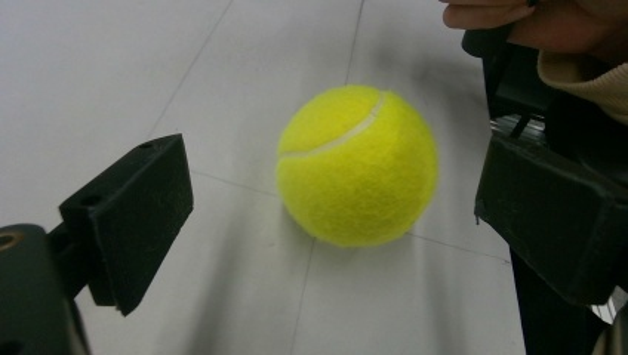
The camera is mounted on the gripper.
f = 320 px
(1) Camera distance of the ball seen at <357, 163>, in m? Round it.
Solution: 0.11 m
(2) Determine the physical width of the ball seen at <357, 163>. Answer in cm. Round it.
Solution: 6 cm
